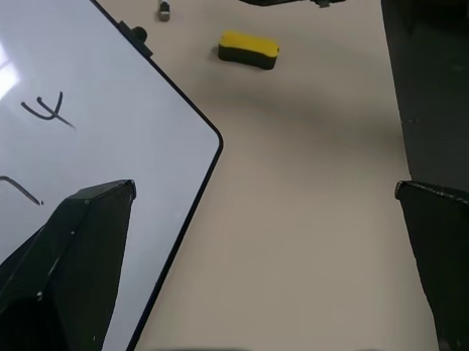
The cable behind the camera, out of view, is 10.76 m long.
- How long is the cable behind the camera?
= 10.76 m
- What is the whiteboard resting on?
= The whiteboard is lying on a beige surface.
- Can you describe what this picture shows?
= A whiteboard with a few dark marker strokes lies on a beige surface near a yellow-and-black eraser, with dark gripper fingers at the edges of the view.
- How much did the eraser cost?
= The photo doesn't show a price, so I can't tell what the eraser cost.
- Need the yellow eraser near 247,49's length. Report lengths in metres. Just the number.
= 0.066
